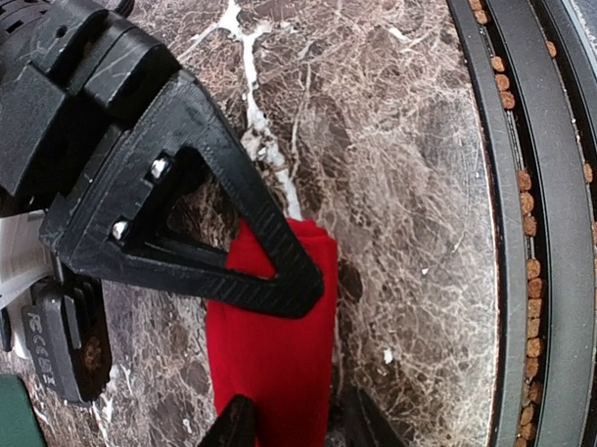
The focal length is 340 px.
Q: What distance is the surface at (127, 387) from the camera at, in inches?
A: Close to 6.1 in.
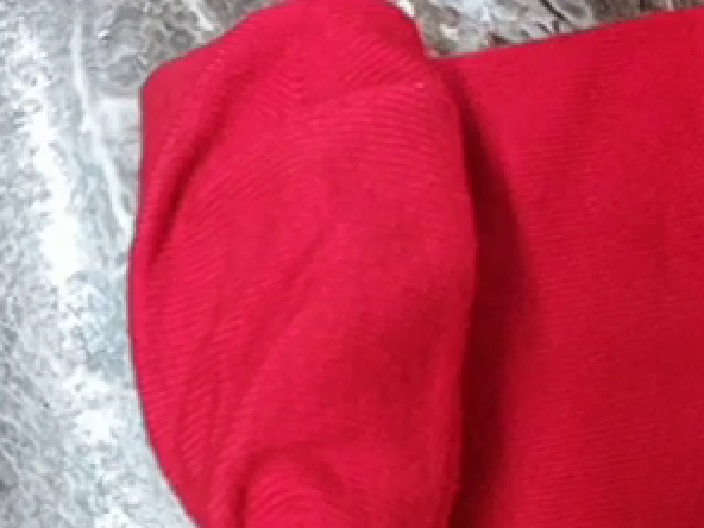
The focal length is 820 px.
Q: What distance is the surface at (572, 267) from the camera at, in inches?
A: Close to 3.7 in.
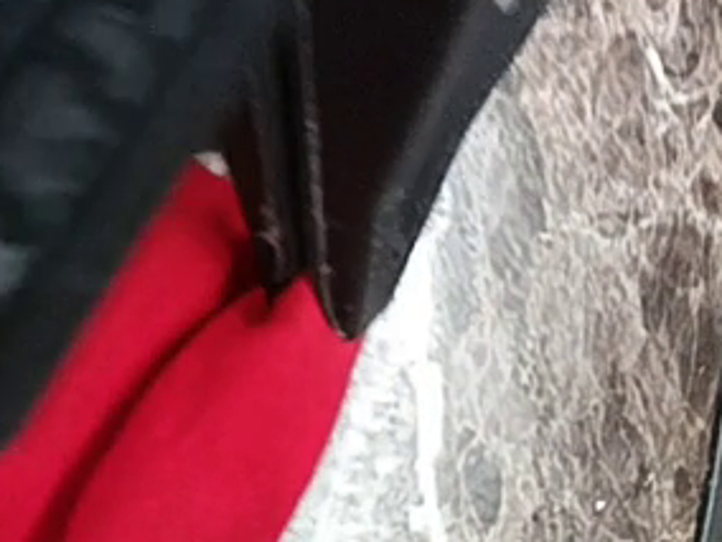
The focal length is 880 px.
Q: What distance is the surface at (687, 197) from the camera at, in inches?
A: Close to 7.6 in.
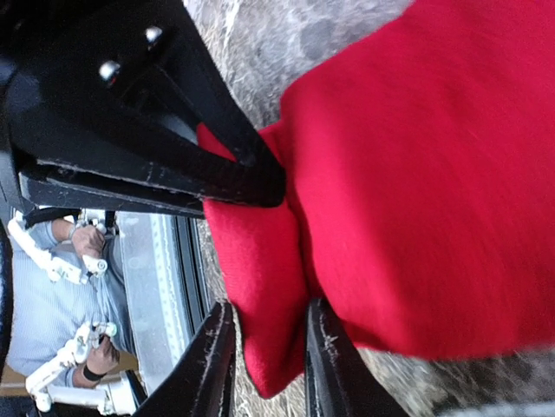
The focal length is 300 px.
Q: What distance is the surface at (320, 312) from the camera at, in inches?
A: Close to 2.8 in.
